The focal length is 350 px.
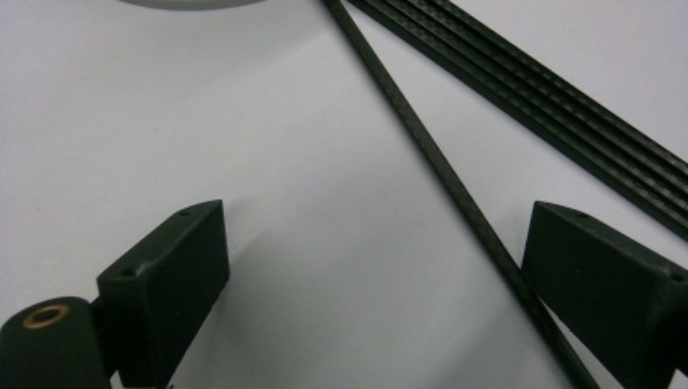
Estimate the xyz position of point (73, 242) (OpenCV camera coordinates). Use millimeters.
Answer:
(-81, 14, 104)

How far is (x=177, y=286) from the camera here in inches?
2.59

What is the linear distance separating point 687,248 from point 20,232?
19.9cm

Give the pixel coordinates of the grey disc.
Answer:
(190, 4)

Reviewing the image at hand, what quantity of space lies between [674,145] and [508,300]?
0.268 ft

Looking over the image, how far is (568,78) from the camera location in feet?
0.424

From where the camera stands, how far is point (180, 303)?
0.219ft

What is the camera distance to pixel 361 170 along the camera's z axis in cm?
11.4

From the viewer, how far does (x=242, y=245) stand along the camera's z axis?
0.104m

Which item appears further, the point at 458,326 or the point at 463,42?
the point at 463,42

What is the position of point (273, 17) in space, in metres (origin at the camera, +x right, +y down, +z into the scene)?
(-0.029, -0.073, 0.143)

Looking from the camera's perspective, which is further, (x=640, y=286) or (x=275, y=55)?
(x=275, y=55)

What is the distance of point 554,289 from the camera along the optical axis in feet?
0.261

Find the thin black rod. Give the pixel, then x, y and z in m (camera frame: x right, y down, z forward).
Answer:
(453, 190), at (0.034, -0.001, 0.110)

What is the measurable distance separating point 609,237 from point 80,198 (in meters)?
0.142

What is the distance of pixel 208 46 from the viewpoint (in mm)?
137

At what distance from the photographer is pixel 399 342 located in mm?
92

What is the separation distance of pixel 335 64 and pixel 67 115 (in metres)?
0.097

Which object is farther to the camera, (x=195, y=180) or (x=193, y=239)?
(x=195, y=180)
